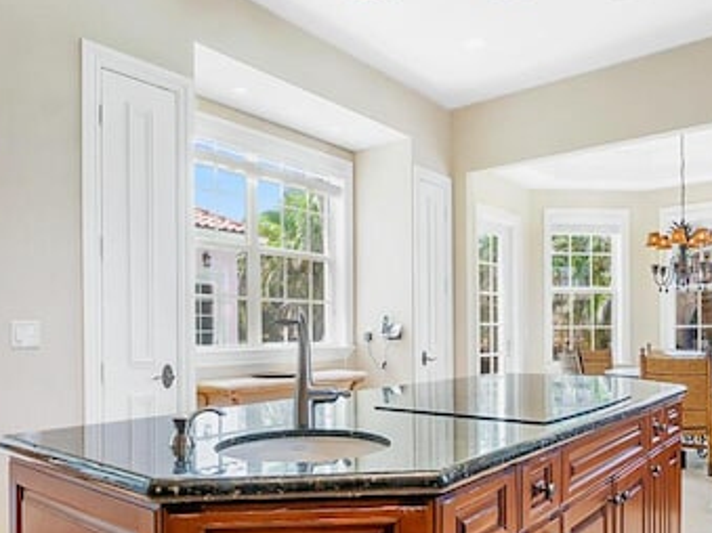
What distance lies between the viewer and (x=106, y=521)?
111cm

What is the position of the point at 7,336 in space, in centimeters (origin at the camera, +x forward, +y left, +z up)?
(267, 144, -30)

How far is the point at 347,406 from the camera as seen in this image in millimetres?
1988

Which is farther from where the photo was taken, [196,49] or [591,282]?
[591,282]

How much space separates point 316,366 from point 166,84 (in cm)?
255

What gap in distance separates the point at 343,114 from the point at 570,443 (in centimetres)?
368

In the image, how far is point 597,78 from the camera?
4.98 metres

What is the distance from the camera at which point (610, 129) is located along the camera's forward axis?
4.86 metres

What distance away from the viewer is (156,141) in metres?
3.36

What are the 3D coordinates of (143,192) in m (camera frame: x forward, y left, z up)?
(3.28, 1.05, 0.36)

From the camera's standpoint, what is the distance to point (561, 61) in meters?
4.90

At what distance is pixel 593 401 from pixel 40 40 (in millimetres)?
2702

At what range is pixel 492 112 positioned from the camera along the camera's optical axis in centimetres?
560

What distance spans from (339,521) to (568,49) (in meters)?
4.43

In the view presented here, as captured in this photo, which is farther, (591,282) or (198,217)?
(591,282)

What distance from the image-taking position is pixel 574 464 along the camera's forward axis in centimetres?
154

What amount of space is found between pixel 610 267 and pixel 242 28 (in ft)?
17.3

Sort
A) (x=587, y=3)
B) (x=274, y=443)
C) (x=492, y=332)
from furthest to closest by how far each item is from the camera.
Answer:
(x=492, y=332) → (x=587, y=3) → (x=274, y=443)

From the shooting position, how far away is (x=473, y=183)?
6018mm

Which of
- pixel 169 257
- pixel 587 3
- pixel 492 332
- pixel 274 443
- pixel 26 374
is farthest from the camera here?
pixel 492 332

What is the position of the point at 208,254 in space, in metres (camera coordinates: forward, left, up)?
(4.63, 1.04, 0.07)

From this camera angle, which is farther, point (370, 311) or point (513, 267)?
point (513, 267)

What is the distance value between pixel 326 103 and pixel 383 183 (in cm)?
104
